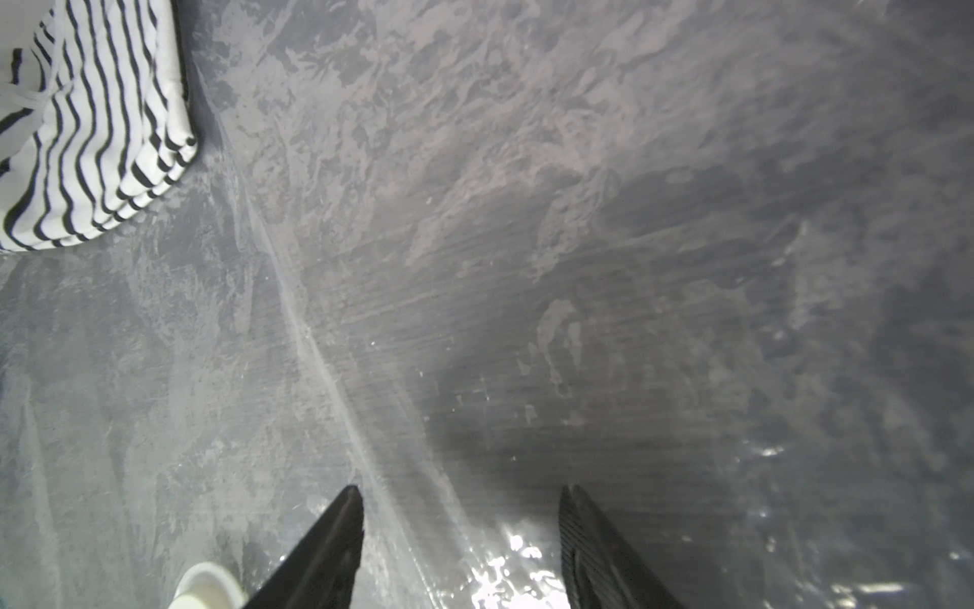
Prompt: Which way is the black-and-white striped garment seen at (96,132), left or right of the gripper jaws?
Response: Left

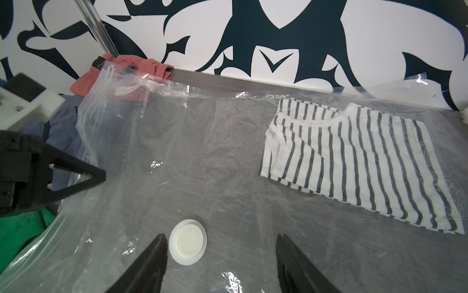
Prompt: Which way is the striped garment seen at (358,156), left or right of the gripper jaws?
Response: Right

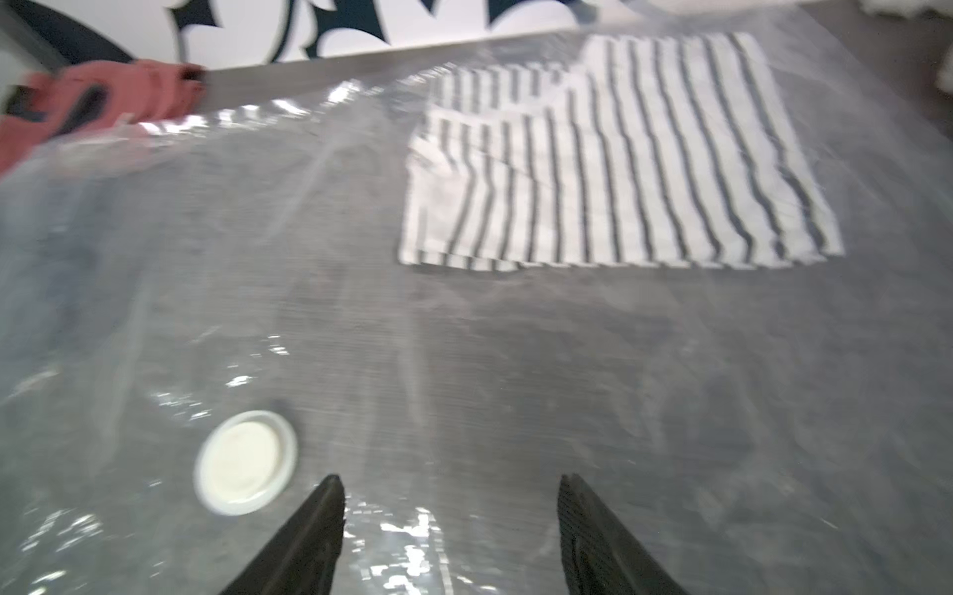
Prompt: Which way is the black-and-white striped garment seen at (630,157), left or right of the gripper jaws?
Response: Right

